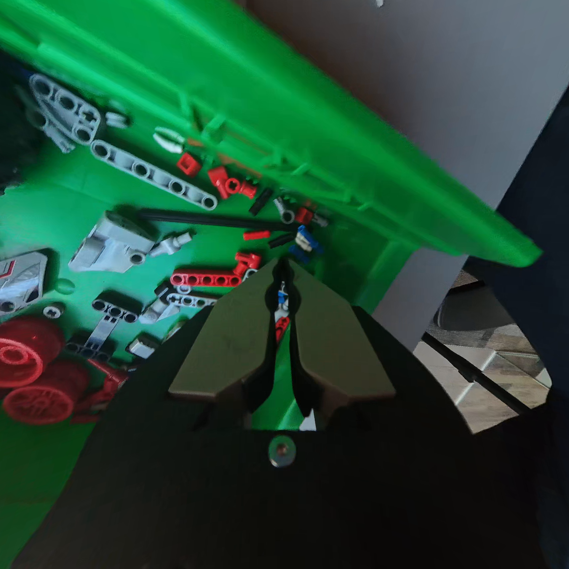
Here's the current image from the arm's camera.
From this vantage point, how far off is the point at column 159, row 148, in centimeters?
11 centimeters
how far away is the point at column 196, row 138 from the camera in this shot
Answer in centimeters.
8 centimeters
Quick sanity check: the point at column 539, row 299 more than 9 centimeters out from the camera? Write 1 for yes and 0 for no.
1
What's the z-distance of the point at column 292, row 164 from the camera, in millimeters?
67 millimeters
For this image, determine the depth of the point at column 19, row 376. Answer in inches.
5 inches
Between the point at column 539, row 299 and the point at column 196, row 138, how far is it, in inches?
10 inches
